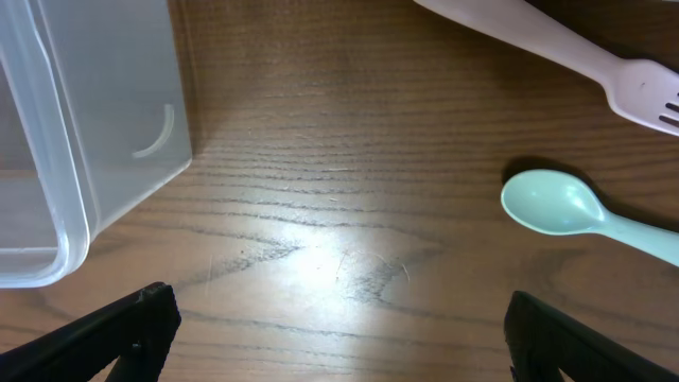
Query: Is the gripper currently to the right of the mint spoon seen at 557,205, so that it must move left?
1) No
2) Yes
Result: 1
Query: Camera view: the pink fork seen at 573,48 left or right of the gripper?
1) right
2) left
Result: 1
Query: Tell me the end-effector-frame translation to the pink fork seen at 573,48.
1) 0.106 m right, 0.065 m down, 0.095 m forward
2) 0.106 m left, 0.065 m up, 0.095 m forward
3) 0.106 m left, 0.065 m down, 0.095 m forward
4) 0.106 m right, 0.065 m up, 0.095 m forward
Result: 4
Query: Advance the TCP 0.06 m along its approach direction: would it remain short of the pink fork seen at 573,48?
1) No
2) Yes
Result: 2
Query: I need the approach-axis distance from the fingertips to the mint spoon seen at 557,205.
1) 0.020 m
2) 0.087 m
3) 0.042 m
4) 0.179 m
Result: 2
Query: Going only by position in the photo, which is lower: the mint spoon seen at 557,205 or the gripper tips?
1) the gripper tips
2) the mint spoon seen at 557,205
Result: 1
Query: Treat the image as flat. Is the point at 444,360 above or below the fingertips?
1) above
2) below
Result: 2
